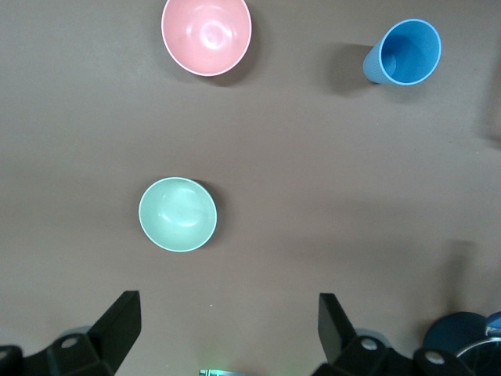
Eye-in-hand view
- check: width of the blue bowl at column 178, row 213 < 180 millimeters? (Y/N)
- Y
